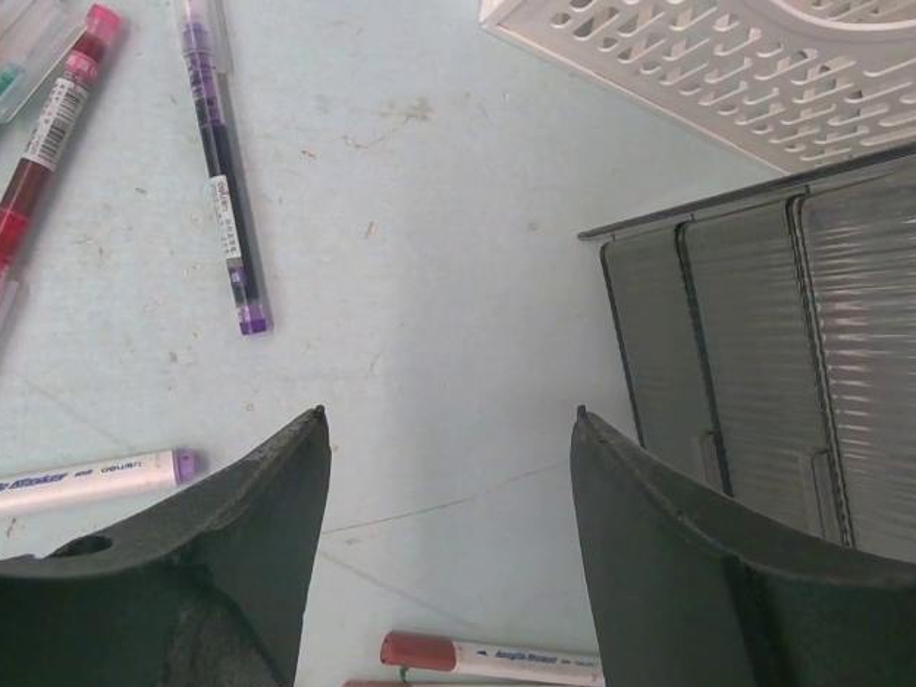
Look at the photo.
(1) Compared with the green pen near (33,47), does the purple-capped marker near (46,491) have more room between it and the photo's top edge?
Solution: yes
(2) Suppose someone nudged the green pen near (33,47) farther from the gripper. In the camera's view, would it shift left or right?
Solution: left
